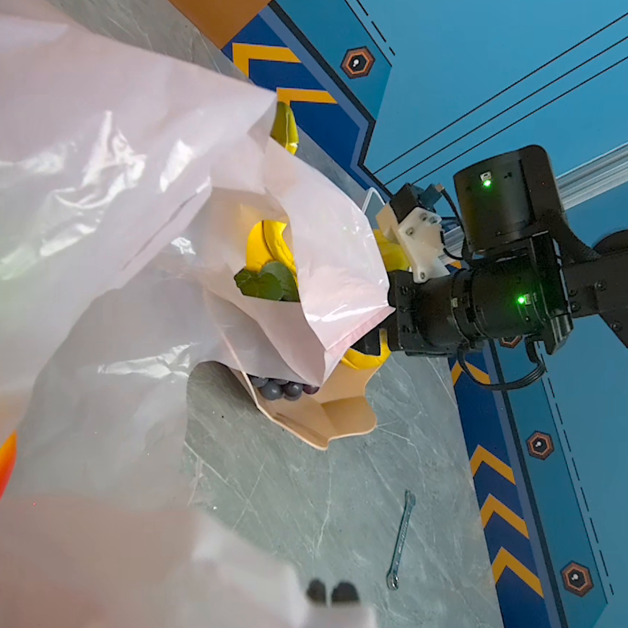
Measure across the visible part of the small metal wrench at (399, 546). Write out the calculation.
Actual size: about 11.9 cm
Opposite edges: (390, 589), (411, 492)
Apparent size = sqrt((411 - 390)^2 + (589 - 492)^2) = 99 px
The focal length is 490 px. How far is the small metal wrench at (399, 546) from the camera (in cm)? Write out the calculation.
Distance from the camera = focal length * actual size / apparent size = 490 * 11.9 / 99 = 58.9 cm
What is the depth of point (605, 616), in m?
0.709
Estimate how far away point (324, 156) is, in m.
0.764
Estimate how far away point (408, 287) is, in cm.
40.8
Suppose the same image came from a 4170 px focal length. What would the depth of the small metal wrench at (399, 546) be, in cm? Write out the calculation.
Distance from the camera = focal length * actual size / apparent size = 4170 * 11.9 / 99 = 501.2 cm
